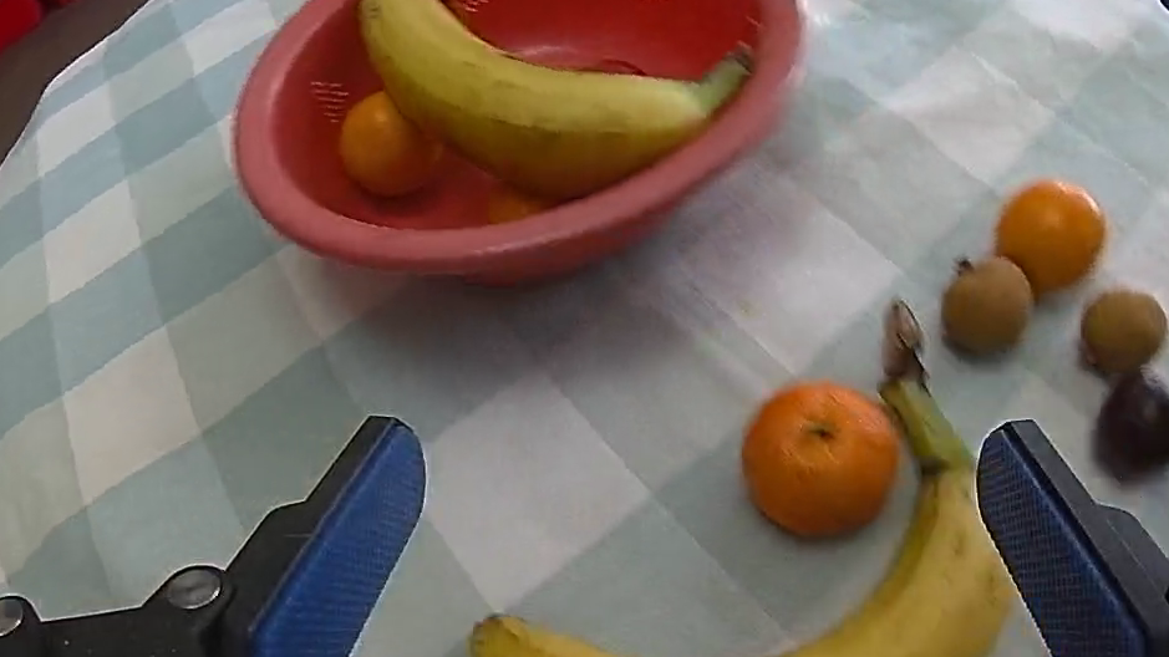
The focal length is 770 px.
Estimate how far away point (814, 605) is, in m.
0.177
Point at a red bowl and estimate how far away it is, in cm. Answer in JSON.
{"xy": [524, 239], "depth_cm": 18.2}
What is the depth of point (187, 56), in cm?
35.3
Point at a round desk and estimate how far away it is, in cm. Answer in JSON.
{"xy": [138, 220], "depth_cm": 27.3}
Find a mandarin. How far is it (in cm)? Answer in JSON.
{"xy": [819, 457], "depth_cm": 17.6}
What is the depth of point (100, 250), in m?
0.261
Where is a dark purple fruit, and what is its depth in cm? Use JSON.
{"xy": [1143, 419], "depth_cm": 18.1}
